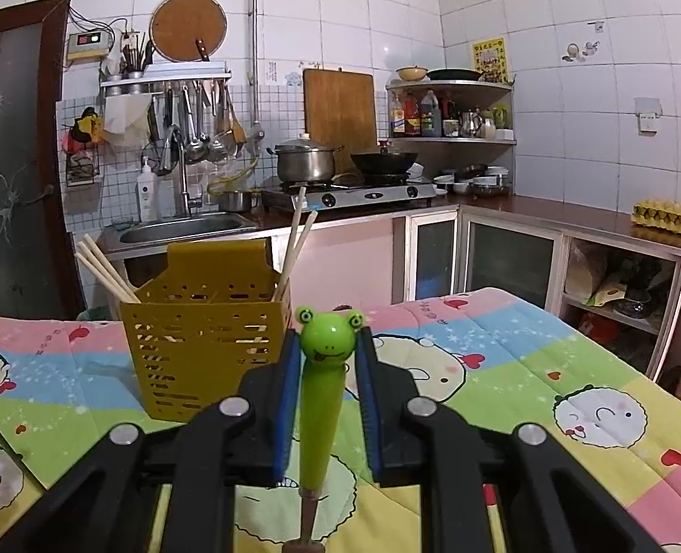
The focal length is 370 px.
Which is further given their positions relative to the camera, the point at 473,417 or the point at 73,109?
the point at 73,109

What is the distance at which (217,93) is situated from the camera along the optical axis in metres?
1.437

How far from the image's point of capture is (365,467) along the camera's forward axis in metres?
0.272

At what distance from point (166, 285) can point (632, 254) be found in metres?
1.785

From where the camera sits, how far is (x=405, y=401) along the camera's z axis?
0.084 meters

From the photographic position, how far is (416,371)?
1.282 feet

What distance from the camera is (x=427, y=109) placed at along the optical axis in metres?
1.897

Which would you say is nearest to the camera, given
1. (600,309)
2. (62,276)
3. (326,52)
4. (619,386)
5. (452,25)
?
(619,386)

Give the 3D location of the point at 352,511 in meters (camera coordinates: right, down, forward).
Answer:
(0.011, 0.175, 0.230)

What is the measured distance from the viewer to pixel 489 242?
1537mm

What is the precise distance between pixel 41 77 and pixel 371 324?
1.725m

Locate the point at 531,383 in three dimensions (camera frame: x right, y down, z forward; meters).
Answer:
(0.204, 0.118, 0.341)

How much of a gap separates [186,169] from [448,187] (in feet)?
4.815

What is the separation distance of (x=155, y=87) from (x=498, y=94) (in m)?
1.827

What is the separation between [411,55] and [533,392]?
88.03 inches

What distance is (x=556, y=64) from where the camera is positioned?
1.450 metres

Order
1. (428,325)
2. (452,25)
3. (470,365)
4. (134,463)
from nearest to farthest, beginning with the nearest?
(134,463) → (470,365) → (428,325) → (452,25)

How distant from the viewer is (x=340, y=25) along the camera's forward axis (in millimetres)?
1677

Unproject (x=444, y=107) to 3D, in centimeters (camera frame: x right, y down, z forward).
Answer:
(61.2, -96.5, 189.4)

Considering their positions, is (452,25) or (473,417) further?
(452,25)

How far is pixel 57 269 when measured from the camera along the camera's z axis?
1315mm

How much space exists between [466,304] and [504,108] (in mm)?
1778

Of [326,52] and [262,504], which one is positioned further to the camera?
[326,52]
